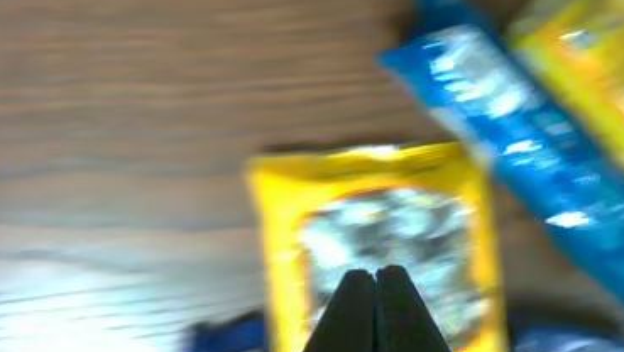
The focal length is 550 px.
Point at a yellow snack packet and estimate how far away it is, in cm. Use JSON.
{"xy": [369, 209], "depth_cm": 24.3}
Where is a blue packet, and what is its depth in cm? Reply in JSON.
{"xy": [457, 66], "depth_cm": 23.8}
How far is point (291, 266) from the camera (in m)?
0.23
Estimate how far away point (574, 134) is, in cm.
25.0
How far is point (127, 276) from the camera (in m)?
0.25
